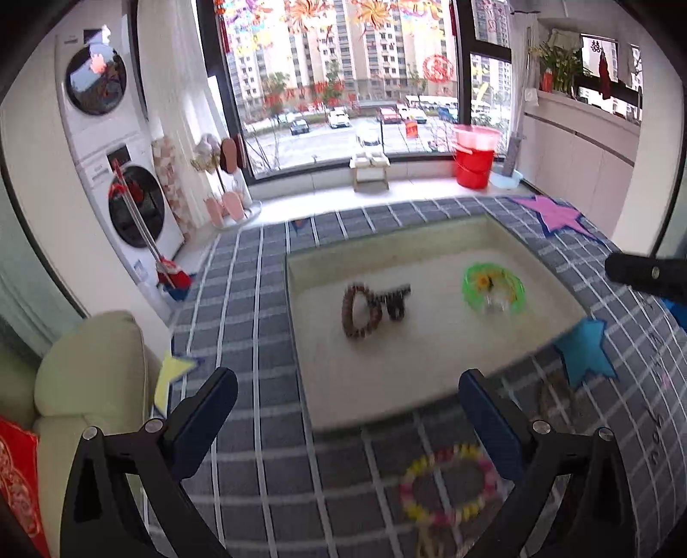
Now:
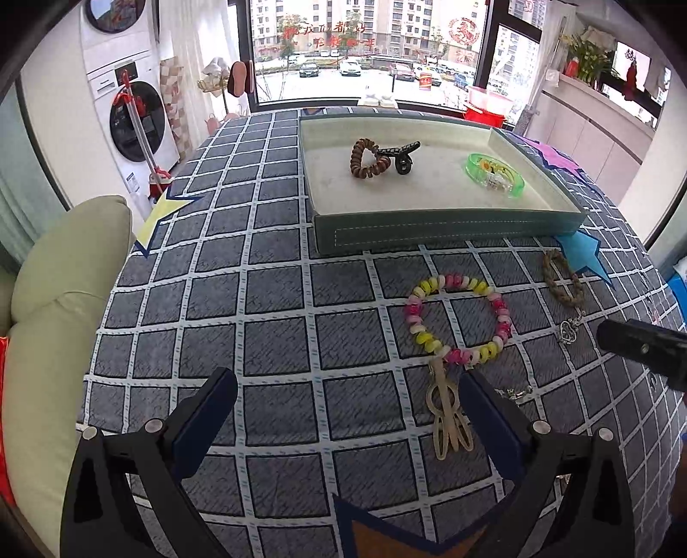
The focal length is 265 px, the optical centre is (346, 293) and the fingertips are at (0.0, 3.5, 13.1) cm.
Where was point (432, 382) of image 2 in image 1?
[420, 543]
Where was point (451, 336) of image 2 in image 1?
[439, 503]
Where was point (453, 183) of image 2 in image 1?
[449, 320]
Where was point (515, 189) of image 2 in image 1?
[515, 303]
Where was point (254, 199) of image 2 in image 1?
[254, 371]
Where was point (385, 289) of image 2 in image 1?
[382, 470]
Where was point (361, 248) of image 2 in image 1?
[359, 426]
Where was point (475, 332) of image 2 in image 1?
[461, 494]
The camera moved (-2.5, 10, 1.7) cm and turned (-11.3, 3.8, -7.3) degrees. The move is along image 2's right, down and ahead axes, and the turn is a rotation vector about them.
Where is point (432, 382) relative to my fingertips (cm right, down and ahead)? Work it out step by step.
Match in image 1: (420, 543)
Lens distortion: too large to triangulate
Estimated depth ~ 13.2 cm
Right of the camera ~ 4.6 cm
Down from the camera ~ 4.8 cm
From the fingertips = (right, down, depth) - fingertips = (4.6, 4.8, 13.2) - (0.0, 3.5, 13.1) = (4.6, 1.3, 0.1) cm
Between the fingers? maybe
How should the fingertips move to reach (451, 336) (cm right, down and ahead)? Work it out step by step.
Match in image 1: (439, 503)
Lens distortion: too large to triangulate
Estimated depth ~ 14.9 cm
Right of the camera ~ 6.3 cm
Down from the camera ~ 2.6 cm
From the fingertips = (right, down, depth) - fingertips = (6.3, 2.6, 14.9) - (0.0, 3.5, 13.1) = (6.3, -0.9, 1.8) cm
Between the fingers? no
